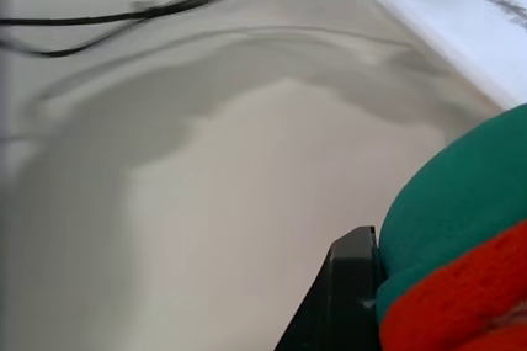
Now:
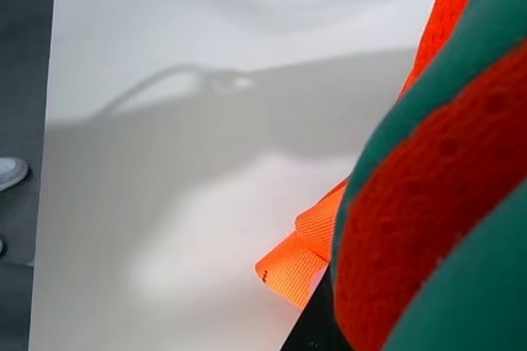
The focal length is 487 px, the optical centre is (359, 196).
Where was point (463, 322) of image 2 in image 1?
out of view
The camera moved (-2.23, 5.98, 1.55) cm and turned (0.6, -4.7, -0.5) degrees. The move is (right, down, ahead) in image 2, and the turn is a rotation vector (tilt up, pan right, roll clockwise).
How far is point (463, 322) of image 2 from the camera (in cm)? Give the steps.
Same point in image 1: out of view, so can't triangulate
Estimated depth ≈ 6.1 cm
